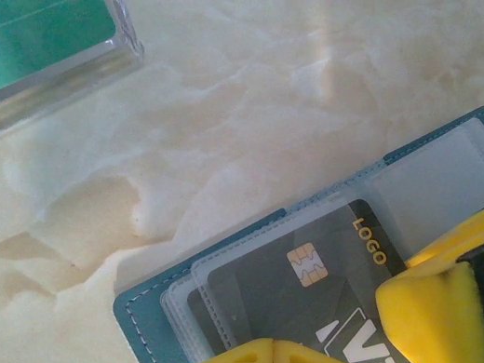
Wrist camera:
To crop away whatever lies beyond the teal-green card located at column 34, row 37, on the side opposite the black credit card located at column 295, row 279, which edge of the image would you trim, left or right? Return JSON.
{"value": "left"}
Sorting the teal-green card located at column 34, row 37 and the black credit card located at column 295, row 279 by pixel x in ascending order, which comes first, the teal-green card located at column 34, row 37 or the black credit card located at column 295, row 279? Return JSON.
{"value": "the teal-green card"}
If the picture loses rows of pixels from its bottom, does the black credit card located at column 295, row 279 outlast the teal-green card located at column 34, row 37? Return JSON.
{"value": "no"}
